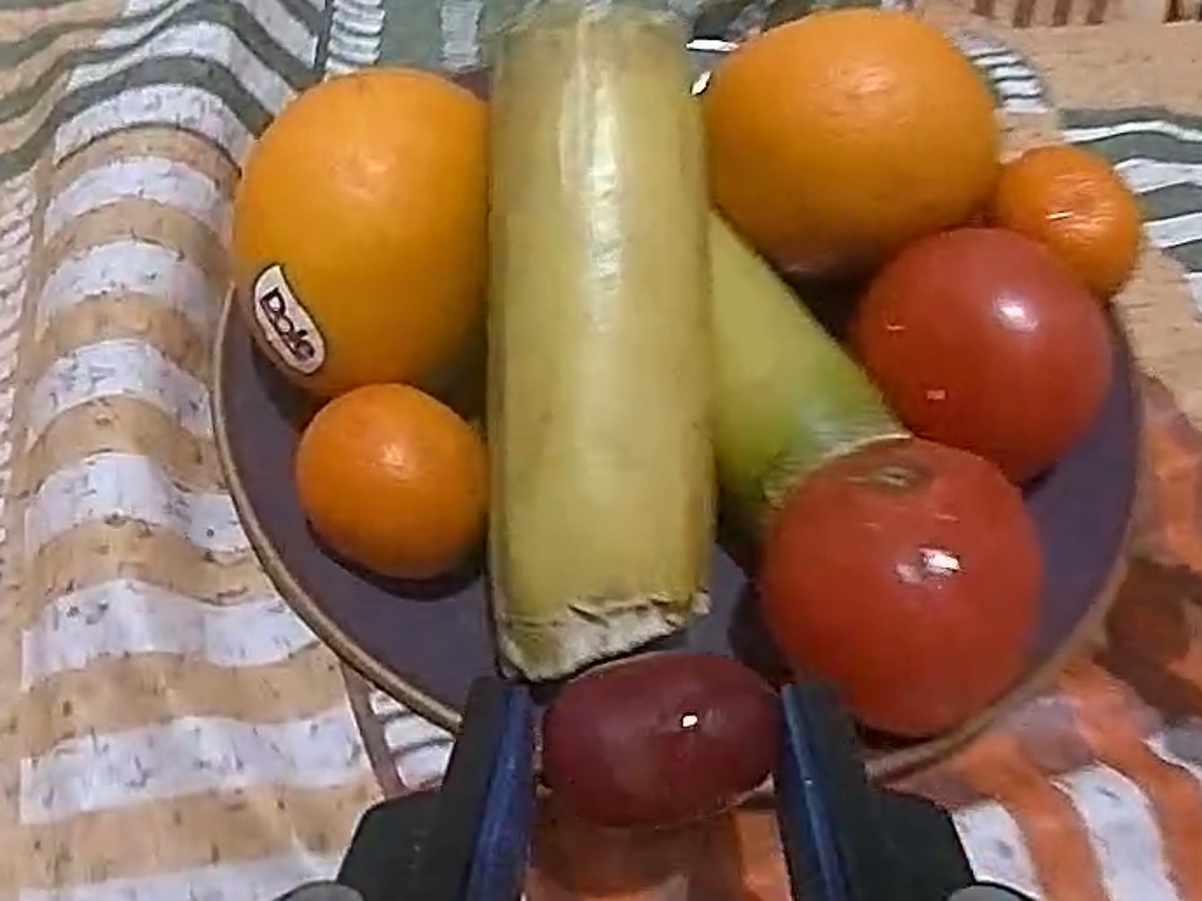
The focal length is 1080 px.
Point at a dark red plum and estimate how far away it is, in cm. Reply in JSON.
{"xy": [659, 735], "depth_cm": 11.1}
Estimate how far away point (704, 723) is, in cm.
11.2
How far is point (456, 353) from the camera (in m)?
0.18
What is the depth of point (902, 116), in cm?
20.1
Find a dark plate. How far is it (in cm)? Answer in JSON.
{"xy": [379, 613], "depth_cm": 17.3}
